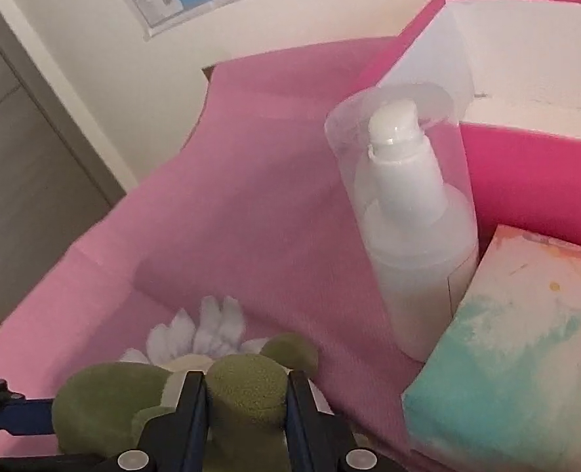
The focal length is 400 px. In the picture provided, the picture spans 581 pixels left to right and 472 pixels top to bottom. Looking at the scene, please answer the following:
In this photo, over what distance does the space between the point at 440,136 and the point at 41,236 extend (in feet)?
4.58

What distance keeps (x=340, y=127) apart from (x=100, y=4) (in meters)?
0.80

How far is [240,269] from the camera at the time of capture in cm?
27.0

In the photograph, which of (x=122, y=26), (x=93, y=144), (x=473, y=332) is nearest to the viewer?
(x=473, y=332)

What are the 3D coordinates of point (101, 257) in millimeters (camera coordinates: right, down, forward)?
(-185, 18, 367)

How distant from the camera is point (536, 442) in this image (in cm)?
8.3

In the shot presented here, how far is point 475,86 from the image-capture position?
289mm

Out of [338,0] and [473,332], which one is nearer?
[473,332]

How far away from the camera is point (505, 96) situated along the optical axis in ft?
0.91

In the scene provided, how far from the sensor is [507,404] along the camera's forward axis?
0.09 metres

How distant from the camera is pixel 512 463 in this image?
3.45 inches

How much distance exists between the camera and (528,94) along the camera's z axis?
0.26m

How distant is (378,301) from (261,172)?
0.19m

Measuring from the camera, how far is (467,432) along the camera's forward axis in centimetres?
9.8

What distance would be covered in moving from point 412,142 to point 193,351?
0.18 metres

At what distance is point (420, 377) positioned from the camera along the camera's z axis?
0.11 metres

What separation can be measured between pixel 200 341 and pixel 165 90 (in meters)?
0.68

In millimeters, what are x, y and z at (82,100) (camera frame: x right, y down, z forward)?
(-694, -485, 1200)

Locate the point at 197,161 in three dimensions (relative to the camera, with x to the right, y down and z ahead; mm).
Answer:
(-103, -86, 445)

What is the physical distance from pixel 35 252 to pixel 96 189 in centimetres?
31.1

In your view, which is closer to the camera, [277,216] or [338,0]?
[277,216]

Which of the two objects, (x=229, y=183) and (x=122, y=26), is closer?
(x=229, y=183)

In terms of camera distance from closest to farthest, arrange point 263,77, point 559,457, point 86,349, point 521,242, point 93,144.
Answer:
point 559,457 < point 521,242 < point 86,349 < point 263,77 < point 93,144
